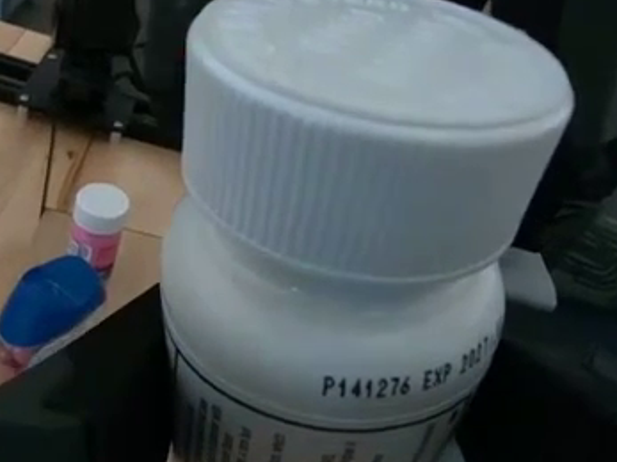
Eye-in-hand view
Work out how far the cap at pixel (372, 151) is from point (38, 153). 62.6 centimetres
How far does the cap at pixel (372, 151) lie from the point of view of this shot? 5.6 centimetres
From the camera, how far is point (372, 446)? 7.6 centimetres
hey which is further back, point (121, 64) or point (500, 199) point (121, 64)
